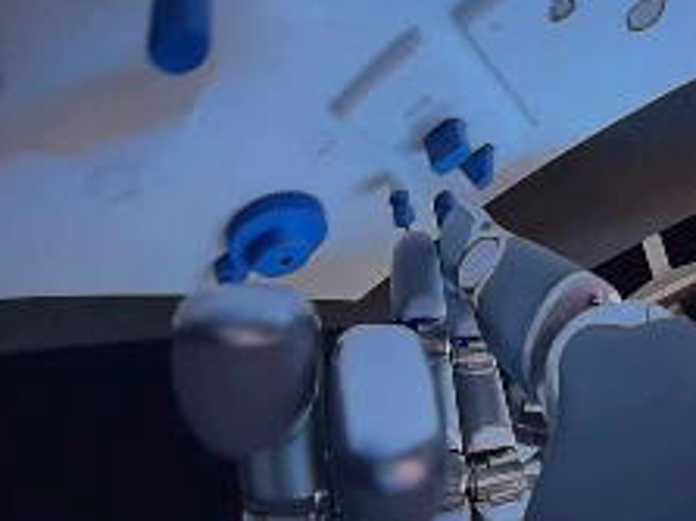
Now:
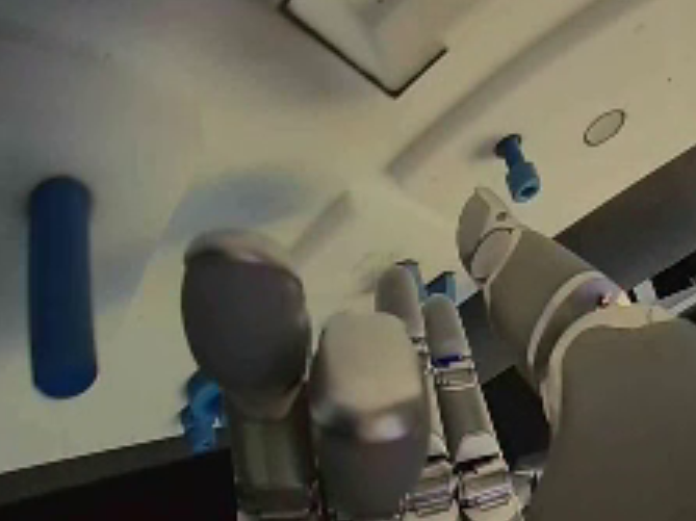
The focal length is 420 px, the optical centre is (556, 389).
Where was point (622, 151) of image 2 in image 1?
[657, 50]
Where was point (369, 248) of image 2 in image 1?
[426, 91]
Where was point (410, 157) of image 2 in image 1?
[478, 2]
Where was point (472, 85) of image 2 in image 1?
out of view
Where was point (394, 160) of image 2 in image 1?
[465, 3]
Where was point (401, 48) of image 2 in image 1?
out of view
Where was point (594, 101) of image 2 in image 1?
out of view
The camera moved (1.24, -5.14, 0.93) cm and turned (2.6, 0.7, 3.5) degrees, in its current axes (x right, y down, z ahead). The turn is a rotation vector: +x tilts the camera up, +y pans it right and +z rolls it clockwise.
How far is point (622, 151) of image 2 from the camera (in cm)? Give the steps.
Match in image 1: (657, 50)
Lens distortion: too large to triangulate
Estimated depth ≈ 21.7 cm
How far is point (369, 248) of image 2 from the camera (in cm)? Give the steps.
Match in image 1: (426, 91)
Lens distortion: too large to triangulate
Estimated depth ≈ 17.3 cm
